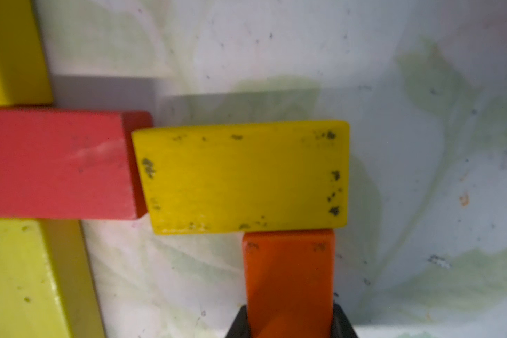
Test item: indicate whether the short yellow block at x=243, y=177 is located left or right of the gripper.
left

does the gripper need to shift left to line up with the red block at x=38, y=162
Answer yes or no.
yes

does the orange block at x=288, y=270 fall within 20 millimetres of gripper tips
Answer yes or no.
no

